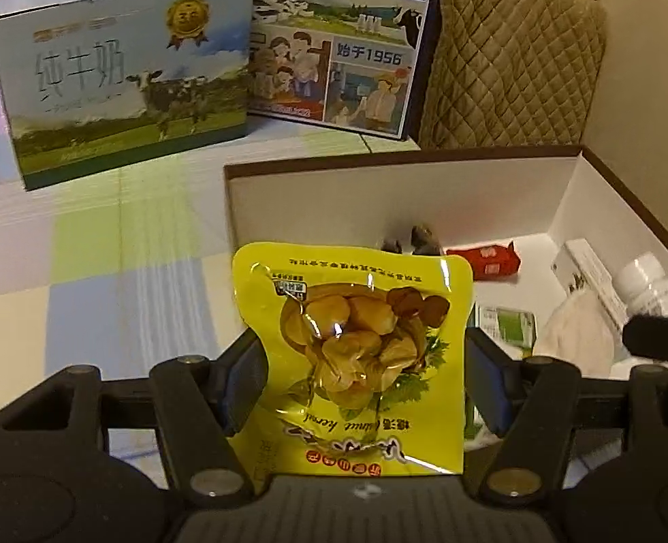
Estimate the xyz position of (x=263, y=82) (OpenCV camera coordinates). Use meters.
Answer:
(-0.090, -0.232, 0.596)

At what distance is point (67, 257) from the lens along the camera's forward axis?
17.17 inches

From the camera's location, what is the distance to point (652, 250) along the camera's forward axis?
0.379 meters

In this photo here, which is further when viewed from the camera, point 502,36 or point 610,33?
point 610,33

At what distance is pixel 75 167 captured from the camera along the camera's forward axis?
0.500m

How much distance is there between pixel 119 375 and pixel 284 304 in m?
0.267

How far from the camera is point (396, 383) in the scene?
0.485 feet

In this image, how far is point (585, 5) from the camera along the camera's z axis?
28.28 inches

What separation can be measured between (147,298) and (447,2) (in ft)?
1.734

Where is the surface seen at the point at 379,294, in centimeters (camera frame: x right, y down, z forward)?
(1.4, 0.7, 16.0)

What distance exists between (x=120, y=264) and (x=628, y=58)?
0.880 m

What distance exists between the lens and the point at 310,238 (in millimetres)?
437

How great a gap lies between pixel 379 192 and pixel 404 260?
260 millimetres

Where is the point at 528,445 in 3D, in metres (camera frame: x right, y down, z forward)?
(0.029, 0.027, 0.071)

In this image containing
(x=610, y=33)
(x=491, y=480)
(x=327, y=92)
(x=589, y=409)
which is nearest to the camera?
(x=491, y=480)

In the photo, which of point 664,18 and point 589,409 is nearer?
point 589,409

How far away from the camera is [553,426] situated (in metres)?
0.075

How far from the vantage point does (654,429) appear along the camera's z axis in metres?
0.067

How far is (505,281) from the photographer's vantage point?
47.2cm

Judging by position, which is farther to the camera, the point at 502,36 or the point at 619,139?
the point at 619,139

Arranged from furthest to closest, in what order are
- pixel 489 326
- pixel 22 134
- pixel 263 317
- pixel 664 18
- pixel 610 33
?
1. pixel 610 33
2. pixel 664 18
3. pixel 22 134
4. pixel 489 326
5. pixel 263 317

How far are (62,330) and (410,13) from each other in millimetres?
473

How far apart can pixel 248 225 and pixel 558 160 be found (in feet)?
0.968
